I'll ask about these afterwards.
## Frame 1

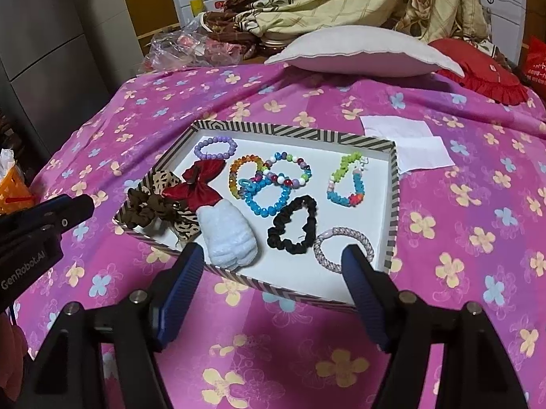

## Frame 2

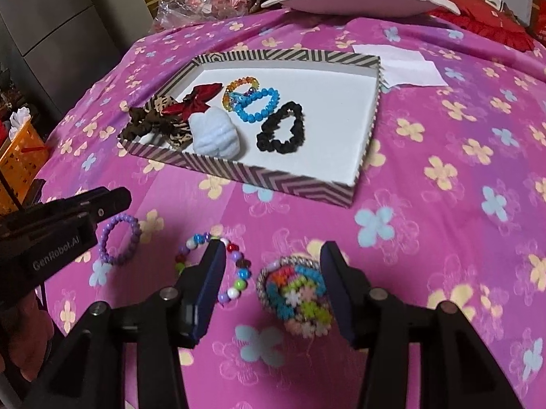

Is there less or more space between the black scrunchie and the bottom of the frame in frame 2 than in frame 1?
More

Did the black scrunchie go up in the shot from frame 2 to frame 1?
No

